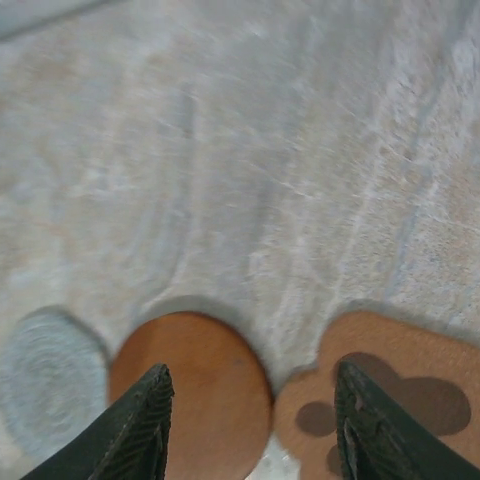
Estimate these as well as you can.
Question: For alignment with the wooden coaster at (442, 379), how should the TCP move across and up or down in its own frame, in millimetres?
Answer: Right 97 mm, down 76 mm

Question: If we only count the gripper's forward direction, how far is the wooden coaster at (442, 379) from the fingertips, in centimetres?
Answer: About 7.6 cm

